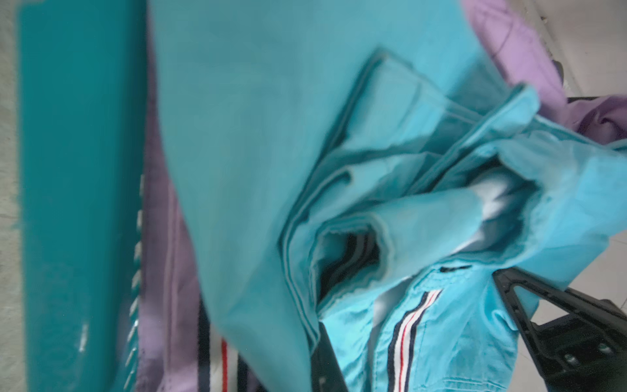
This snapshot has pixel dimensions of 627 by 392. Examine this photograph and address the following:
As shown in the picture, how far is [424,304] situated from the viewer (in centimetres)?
13.7

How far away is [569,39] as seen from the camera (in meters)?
0.308

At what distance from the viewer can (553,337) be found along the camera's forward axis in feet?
0.622

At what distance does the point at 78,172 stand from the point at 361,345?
14.0cm

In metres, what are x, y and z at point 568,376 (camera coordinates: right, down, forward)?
(0.215, 0.138, 0.181)

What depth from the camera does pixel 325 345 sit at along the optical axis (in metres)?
0.079

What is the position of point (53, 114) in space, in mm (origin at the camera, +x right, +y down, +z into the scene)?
(-50, -15, 42)

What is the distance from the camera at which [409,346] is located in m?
0.140

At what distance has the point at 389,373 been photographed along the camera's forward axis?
0.454 ft

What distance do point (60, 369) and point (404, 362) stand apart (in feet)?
0.530

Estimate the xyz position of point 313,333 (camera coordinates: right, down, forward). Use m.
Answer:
(0.002, 0.052, 0.091)

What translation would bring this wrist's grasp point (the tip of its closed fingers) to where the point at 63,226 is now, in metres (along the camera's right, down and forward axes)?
(-0.056, -0.045, -0.046)

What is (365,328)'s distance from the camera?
4.89 inches

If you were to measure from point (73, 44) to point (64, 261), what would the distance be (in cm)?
4.3

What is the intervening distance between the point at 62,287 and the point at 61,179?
23mm

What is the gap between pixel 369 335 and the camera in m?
0.131

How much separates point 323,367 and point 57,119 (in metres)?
0.088

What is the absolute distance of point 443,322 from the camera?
15.3 cm

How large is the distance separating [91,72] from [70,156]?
0.055 feet
